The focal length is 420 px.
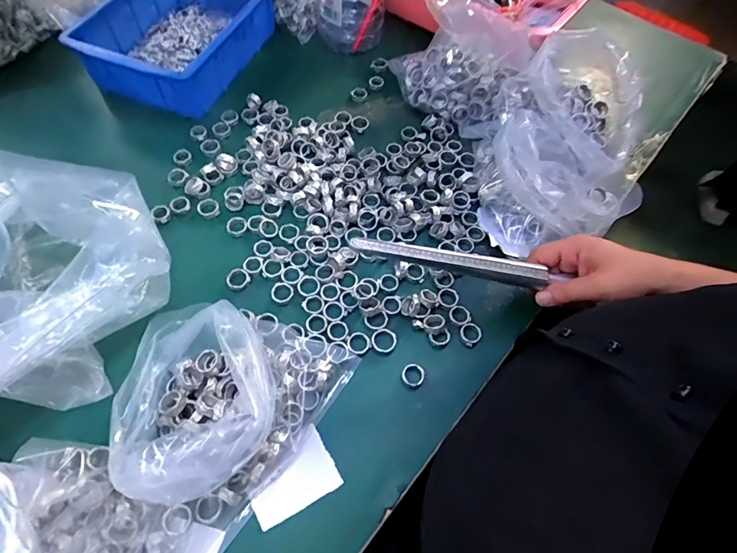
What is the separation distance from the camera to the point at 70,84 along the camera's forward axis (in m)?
0.580

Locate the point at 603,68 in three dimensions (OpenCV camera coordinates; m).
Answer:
(0.274, -0.243, 0.490)

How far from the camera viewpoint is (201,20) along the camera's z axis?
60.9 centimetres

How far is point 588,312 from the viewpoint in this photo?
320mm

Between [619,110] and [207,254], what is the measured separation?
498 millimetres

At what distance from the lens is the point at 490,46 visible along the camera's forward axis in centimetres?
50.9

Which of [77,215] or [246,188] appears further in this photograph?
[246,188]

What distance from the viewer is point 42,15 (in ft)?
1.896

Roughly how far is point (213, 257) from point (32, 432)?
0.705ft

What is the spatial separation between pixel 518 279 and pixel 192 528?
334mm

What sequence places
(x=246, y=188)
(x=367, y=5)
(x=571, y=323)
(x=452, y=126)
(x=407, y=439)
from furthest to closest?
(x=367, y=5) → (x=452, y=126) → (x=246, y=188) → (x=407, y=439) → (x=571, y=323)

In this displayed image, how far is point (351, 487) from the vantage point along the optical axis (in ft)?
1.134

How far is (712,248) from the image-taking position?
1.493 meters

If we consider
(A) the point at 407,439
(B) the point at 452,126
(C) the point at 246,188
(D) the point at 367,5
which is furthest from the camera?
(D) the point at 367,5

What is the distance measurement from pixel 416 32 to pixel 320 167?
1.126 feet

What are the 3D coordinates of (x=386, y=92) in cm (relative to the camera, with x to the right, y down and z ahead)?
(2.5, -25.8, 59.0)

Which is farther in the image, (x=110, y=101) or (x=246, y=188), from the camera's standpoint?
(x=110, y=101)

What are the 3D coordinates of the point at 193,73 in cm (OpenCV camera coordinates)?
(-21.3, -24.7, 51.2)

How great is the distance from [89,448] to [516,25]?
30.24 inches

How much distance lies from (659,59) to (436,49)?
1.358 ft

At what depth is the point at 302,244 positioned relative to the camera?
0.458 meters

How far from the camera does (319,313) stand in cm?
41.7

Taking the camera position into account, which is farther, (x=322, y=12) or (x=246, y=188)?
(x=322, y=12)
